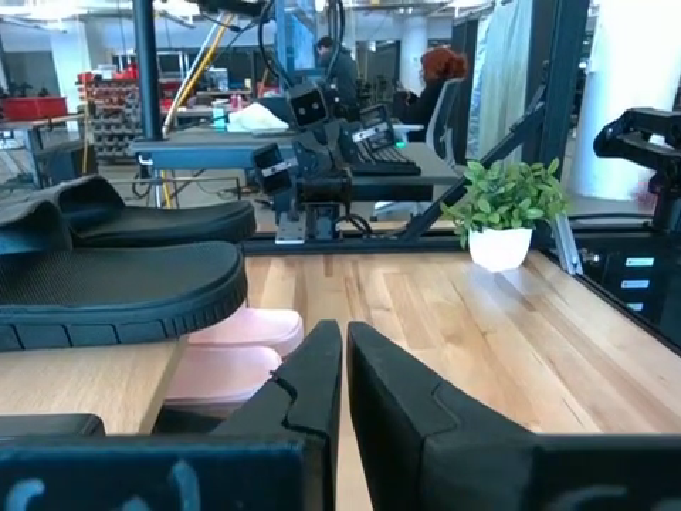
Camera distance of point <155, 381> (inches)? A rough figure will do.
8
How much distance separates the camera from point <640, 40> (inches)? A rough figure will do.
131
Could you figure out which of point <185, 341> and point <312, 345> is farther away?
point <185, 341>
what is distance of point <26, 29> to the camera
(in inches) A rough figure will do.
164
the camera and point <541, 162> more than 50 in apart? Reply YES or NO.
NO.
